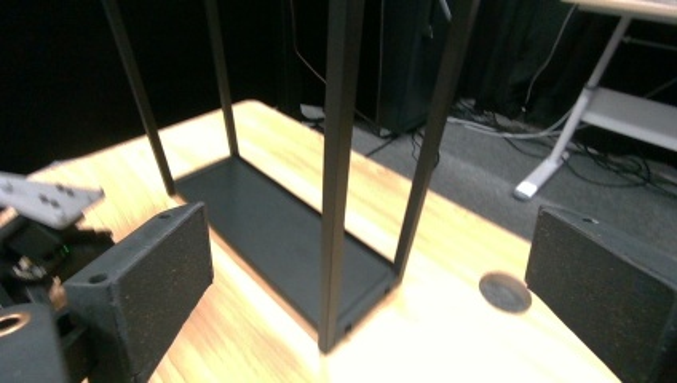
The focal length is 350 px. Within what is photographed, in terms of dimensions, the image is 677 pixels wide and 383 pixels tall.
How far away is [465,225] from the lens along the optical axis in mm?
376

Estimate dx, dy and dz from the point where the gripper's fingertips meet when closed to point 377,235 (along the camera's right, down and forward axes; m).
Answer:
(0.033, 0.040, 0.253)

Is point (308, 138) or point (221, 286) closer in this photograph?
point (221, 286)

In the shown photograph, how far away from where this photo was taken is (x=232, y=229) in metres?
0.36

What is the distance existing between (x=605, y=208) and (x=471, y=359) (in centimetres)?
140.0

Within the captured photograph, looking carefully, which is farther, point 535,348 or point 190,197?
point 190,197

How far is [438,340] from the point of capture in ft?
0.90

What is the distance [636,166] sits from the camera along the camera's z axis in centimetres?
155.5

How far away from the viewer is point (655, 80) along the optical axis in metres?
1.46

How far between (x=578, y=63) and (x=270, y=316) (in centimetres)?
189.2

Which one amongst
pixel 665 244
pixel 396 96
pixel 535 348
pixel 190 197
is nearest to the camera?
pixel 535 348

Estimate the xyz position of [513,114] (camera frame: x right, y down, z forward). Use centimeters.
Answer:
(96.7, -42.5, 190.5)

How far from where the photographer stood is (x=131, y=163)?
44.9 cm

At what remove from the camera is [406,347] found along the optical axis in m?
0.27

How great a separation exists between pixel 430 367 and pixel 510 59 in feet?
6.44

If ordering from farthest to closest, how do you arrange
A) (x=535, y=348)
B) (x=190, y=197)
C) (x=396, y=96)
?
(x=396, y=96)
(x=190, y=197)
(x=535, y=348)

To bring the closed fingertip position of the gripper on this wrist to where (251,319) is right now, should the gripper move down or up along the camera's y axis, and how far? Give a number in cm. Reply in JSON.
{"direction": "down", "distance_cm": 9.9}

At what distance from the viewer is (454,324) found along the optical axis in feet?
0.94

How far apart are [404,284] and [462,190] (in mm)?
1164

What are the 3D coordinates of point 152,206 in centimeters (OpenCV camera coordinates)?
(-20.8, 1.7, 38.8)

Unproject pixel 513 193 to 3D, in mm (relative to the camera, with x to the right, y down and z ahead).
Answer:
(701, 11, 1382)

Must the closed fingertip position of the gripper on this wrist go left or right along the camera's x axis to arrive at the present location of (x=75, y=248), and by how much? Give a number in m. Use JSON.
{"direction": "left", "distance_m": 0.187}

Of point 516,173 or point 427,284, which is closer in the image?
point 427,284

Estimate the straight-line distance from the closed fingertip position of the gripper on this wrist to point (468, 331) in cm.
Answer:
22.3

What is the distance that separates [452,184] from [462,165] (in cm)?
16.3

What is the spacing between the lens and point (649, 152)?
5.261 ft

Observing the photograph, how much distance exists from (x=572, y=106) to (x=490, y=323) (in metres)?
1.81
